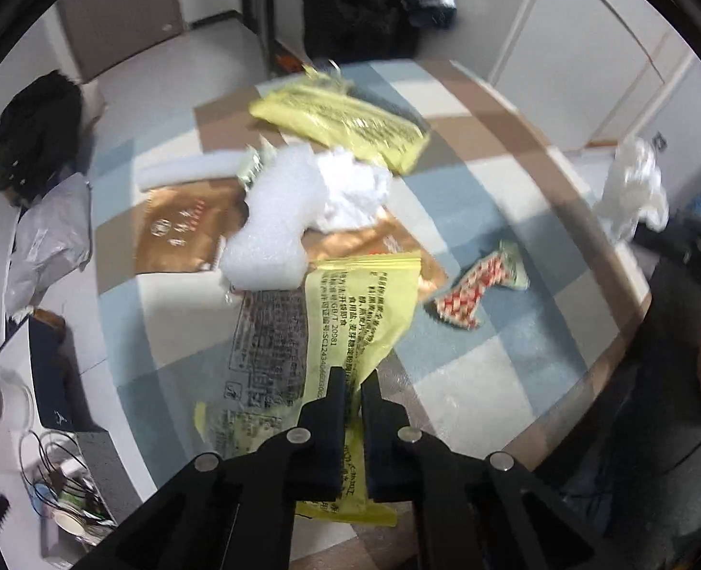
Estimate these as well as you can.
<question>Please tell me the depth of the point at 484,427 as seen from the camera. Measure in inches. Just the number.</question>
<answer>6.2</answer>
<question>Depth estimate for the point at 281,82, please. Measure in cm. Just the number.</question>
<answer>26.4</answer>
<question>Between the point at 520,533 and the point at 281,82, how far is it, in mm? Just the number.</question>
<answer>371</answer>
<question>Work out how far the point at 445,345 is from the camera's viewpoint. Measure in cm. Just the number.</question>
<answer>17.6</answer>
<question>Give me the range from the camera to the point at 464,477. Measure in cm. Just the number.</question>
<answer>5.9</answer>
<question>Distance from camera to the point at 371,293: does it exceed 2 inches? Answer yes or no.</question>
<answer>yes</answer>
